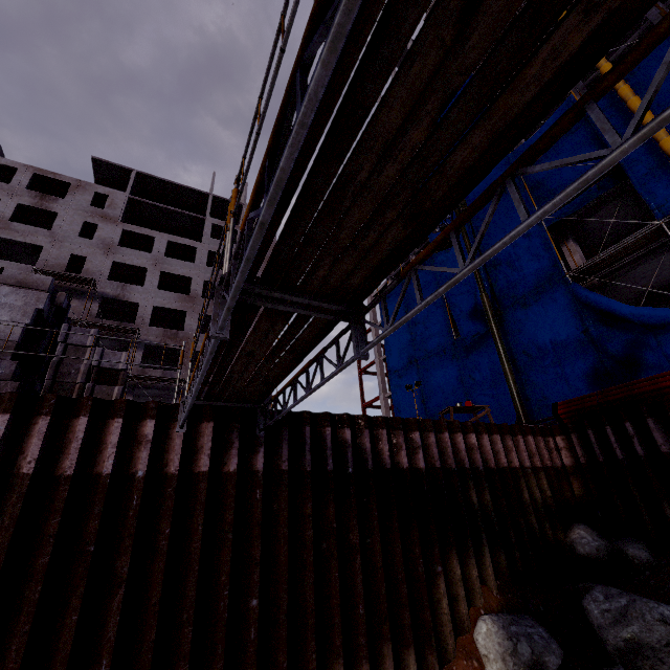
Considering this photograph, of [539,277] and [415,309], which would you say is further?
[539,277]

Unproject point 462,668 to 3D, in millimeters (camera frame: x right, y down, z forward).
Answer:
(2409, 6314, 6344)

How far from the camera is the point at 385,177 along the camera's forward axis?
226 centimetres

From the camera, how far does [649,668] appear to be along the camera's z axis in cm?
559

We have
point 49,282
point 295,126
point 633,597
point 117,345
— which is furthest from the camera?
point 117,345

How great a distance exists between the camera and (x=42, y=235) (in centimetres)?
2942

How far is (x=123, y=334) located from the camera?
28.6 meters

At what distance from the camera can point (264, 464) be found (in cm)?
655

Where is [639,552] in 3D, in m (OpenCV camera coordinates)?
(7.06, 5.05, 7.78)

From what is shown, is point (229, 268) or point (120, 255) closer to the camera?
point (229, 268)

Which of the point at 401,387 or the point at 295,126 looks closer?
the point at 295,126

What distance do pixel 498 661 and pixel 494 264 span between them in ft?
65.8

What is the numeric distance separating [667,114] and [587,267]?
63.3 feet

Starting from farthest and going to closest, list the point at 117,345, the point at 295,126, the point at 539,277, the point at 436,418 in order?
the point at 117,345, the point at 436,418, the point at 539,277, the point at 295,126

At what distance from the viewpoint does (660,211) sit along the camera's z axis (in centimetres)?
1424

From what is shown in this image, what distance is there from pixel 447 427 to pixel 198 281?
3134 cm

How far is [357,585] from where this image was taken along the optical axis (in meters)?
6.33

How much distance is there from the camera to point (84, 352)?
21.4 ft

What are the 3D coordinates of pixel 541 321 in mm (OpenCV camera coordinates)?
(11196, -709, 18141)

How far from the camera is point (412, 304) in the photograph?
28500mm

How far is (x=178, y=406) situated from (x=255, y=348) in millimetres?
2909

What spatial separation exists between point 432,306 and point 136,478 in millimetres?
23832

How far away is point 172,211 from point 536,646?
42.5 metres
